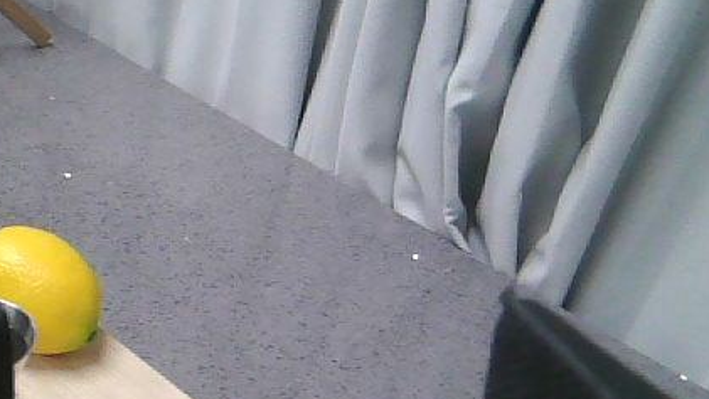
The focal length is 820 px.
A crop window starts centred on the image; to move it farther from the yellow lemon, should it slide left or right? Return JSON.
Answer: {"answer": "right"}
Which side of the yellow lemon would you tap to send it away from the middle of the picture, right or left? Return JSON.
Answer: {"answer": "right"}
